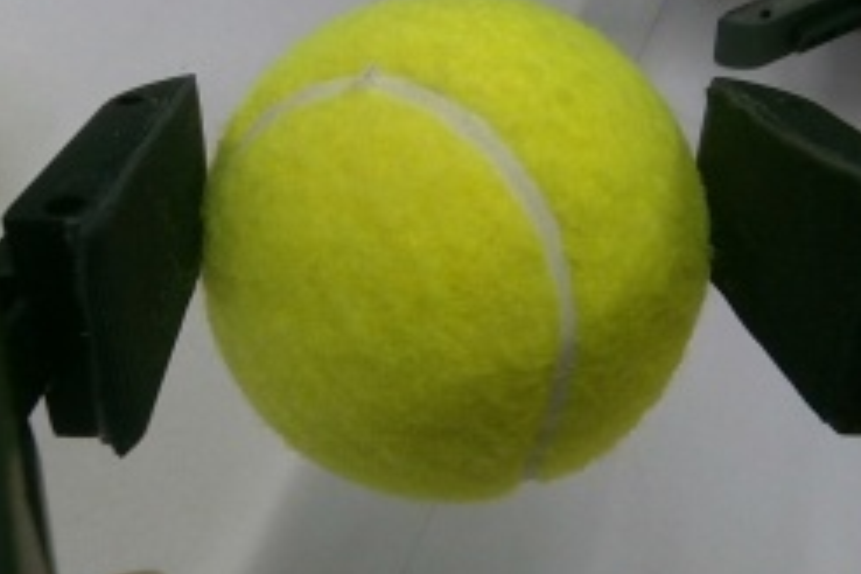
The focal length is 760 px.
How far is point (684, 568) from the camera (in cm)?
17.9
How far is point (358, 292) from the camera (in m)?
0.088
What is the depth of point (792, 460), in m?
0.200
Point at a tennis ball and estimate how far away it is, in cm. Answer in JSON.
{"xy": [456, 208], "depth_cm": 8.5}
